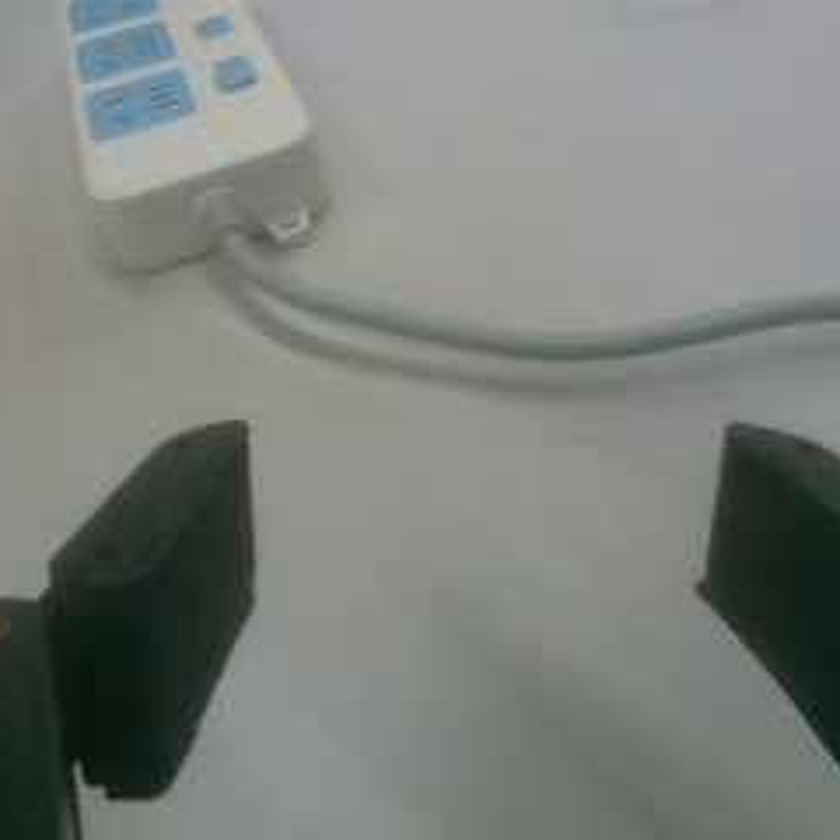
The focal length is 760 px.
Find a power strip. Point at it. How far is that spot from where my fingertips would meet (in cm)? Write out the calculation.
Where the fingertips would meet: at (475, 464), depth ≈ 11.2 cm
Power strip: at (187, 106), depth ≈ 24.5 cm
Ahead = object depth - fingertip depth = 24.5 - 11.2 = 13.3 cm
Right of the fingertips ≈ -8.2 cm
Down from the fingertips ≈ -10.7 cm
Distance = √(ahead² + right² + down²) = √(13.3² + (-8.2)² + (-10.7)²) = 18.9 cm
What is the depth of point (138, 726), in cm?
6.8
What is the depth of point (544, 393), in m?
0.194
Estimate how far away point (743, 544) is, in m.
0.091
